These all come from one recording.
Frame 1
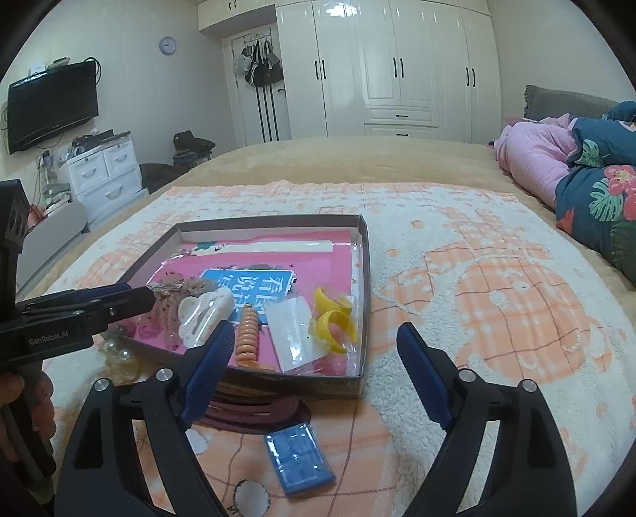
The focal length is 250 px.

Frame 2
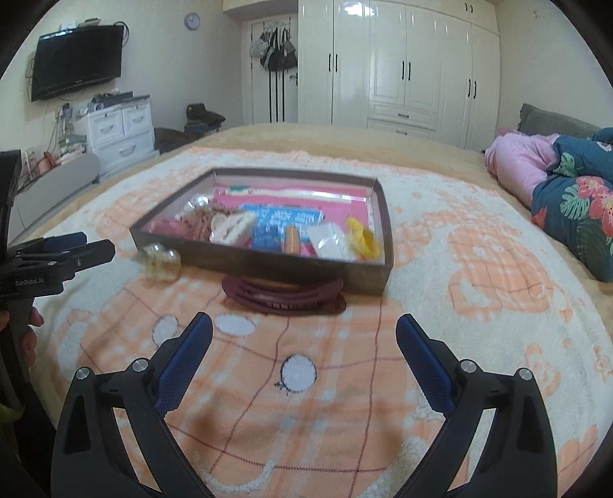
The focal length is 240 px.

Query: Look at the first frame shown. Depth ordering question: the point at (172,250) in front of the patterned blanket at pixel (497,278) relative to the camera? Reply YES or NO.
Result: NO
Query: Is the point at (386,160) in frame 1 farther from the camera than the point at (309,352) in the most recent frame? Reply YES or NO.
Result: YES
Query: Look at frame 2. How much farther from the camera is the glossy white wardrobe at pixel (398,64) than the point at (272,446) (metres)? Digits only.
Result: 1.67
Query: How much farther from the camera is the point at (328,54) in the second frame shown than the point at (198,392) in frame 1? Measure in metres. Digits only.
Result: 1.82
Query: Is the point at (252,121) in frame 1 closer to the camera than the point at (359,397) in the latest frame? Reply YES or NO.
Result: NO
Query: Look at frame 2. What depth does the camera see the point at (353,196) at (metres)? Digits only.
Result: 0.38
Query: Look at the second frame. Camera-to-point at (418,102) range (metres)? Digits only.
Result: 1.95
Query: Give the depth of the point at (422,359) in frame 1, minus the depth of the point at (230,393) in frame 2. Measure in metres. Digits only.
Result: -0.04
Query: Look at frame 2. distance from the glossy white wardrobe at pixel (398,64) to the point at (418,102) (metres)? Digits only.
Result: 0.48
